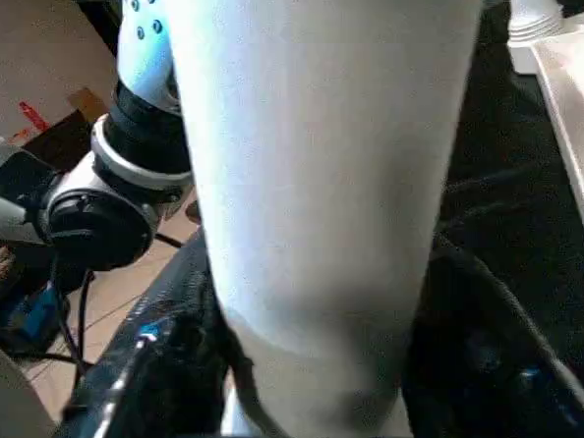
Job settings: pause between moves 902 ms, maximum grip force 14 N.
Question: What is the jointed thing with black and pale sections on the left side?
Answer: It looks like part of a robot arm.

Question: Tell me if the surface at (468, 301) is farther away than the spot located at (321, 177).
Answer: Yes.

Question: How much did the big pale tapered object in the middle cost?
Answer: The photo can't tell me that.

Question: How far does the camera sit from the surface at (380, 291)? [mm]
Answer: 63 millimetres.

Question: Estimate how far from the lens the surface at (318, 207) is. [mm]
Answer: 53 millimetres.

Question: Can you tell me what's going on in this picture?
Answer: A large whitish tapered cylinder fills the middle of the view in front of a shiny black covering, with a jointed robot arm and cables on the left and a white tray-like edge on the right.

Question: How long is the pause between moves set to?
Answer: 902 ms

